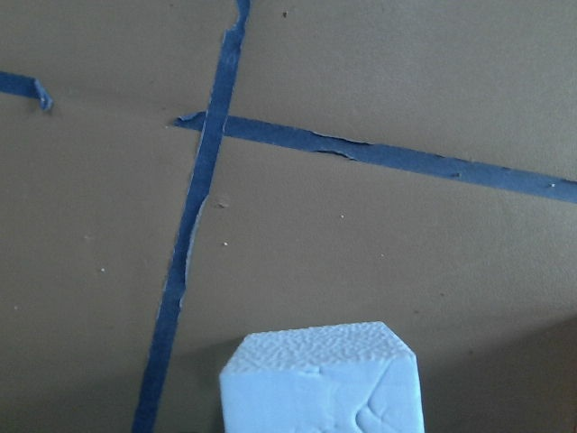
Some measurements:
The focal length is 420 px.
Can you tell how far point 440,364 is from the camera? Looks like 18.1 cm.
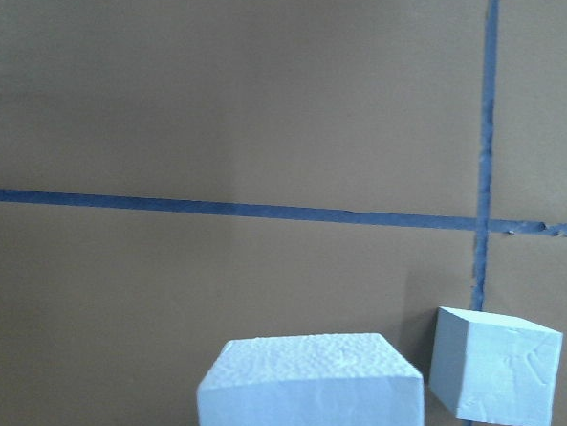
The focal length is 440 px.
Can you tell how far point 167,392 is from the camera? Looks like 33.8 cm.
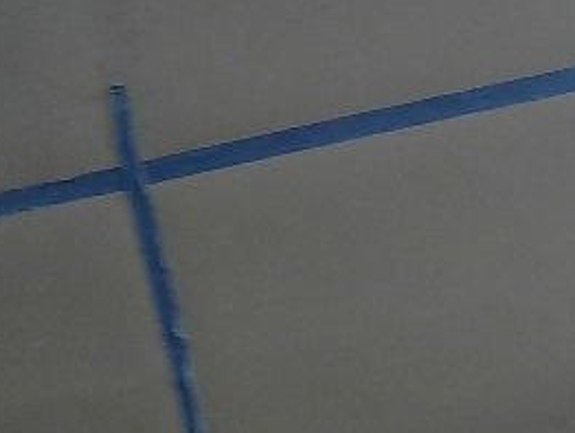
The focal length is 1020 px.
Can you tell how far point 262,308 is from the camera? Looks like 41.1 cm.
